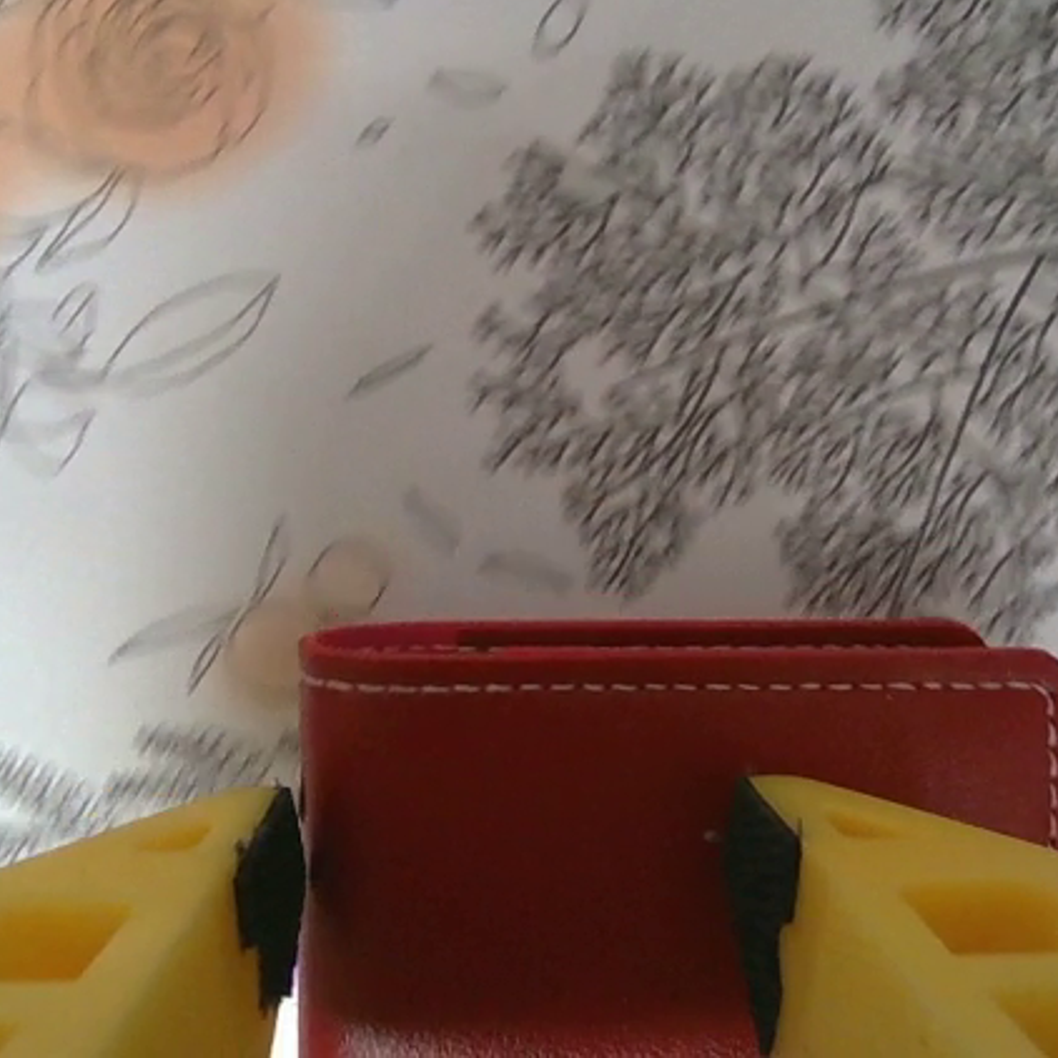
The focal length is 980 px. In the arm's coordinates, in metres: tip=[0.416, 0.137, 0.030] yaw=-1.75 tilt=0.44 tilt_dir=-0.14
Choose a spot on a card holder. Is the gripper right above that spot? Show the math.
Card holder: at (675, 836)
Spot straight below the gripper: (518, 828)
Offset right in the picture ≈ 0.015 m
Offset up in the picture ≈ -0.001 m
Picture right, in the arm's axes = (cos(yaw), sin(yaw)) = (cos(-1.75), sin(-1.75)) = (-0.178, -0.984)
Picture up, in the arm's axes = (-sin(yaw), cos(yaw)) = (0.984, -0.178)
Move = offset right × picture right + offset up × picture up = 0.015 × (-0.178, -0.984) + (-0.001) × (0.984, -0.178) = (-0.004, -0.015) m
New position = tip + move = (0.416, 0.137) + (-0.004, -0.015) = (0.412, 0.122) m
Distance to move = √((-0.004)² + (-0.015)²) = 0.016 m
Lined up (within 0.02 m)? 0.016 < 0.02, so yes
